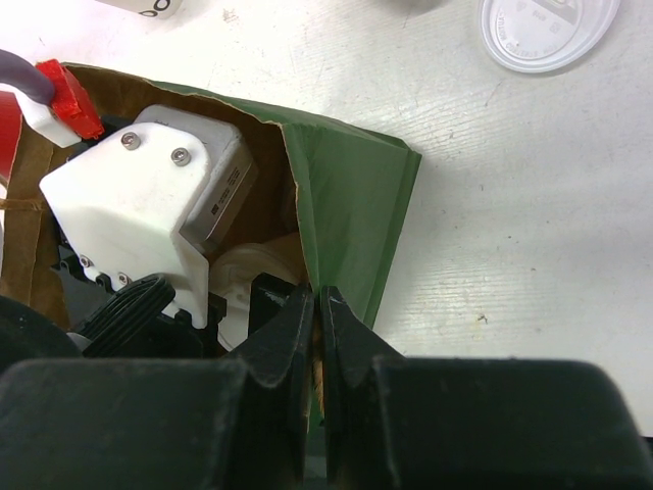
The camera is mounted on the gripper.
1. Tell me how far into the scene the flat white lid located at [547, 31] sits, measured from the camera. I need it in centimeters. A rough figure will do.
30 cm.
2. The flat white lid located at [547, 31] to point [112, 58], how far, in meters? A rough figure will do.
0.47 m.
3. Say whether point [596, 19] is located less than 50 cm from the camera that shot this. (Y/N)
Y.
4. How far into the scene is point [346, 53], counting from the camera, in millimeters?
370 mm.
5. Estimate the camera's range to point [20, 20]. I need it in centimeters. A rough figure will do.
53 cm.
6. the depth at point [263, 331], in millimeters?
97 mm.
